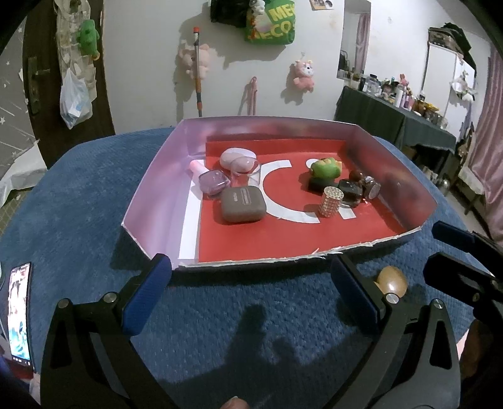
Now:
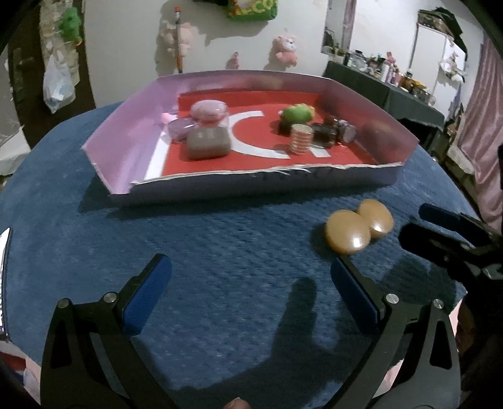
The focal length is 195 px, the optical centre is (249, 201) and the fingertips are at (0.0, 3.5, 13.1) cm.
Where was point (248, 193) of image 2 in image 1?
[285, 266]
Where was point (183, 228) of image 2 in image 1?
[224, 298]
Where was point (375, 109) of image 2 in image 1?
[397, 160]
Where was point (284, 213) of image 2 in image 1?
[315, 284]
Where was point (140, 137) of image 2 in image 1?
[170, 190]
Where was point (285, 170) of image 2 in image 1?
[323, 254]
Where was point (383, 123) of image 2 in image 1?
[405, 175]
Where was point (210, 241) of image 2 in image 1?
[251, 311]
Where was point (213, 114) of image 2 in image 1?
[243, 166]
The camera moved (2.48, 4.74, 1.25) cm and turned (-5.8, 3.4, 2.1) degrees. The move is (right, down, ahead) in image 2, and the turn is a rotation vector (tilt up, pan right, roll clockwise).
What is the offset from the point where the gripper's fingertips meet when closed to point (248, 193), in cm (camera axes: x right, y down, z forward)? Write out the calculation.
Match in image 1: (285, 266)
Lens distortion: too large to triangulate
Depth ≈ 16.0 cm
Right of the camera = (x − centre x) × depth ÷ focal length = (248 − 249) × 16.0 ÷ 195 = -0.1 cm
Down from the camera = (y − centre y) × depth ÷ focal length = (193 − 201) × 16.0 ÷ 195 = -0.7 cm
Offset = (right, down, depth) − fingertips = (-0.1, -0.7, 16.0) − (0.0, 3.5, 13.1) = (-0.1, -4.2, 2.9) cm
Is that point where the fingertips would close? no
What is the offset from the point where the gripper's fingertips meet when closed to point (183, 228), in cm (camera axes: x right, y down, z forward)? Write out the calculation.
Match in image 1: (224, 298)
Lens distortion: too large to triangulate
Depth ≈ 14.3 cm
Right of the camera ≈ -5.1 cm
Down from the camera ≈ 2.1 cm
Offset = (right, down, depth) − fingertips = (-5.1, 2.1, 14.3) − (0.0, 3.5, 13.1) = (-5.1, -1.4, 1.2) cm
Is that point where the fingertips would close? no
